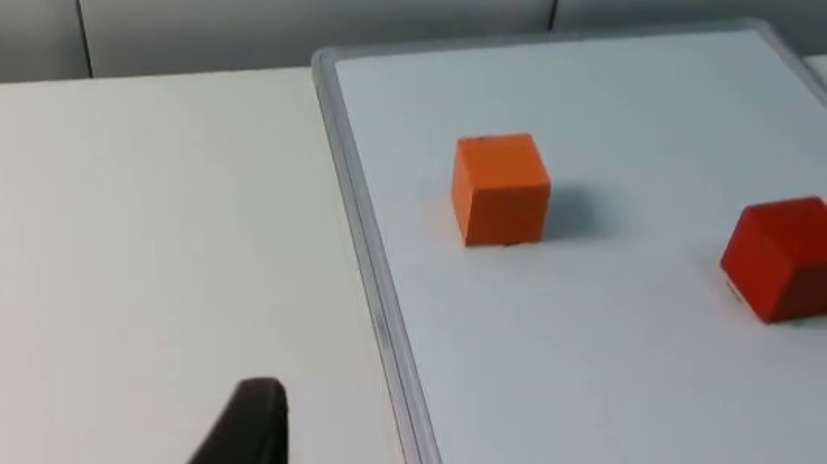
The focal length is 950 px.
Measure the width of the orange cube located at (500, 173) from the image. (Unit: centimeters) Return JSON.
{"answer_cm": 6.4}
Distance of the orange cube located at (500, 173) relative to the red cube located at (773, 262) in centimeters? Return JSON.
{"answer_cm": 16.0}
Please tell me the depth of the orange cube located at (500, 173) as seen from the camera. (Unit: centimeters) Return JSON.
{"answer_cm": 58.1}
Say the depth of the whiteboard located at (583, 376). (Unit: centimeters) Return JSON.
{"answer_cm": 53.7}
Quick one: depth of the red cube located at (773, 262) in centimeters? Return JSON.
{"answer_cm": 55.0}
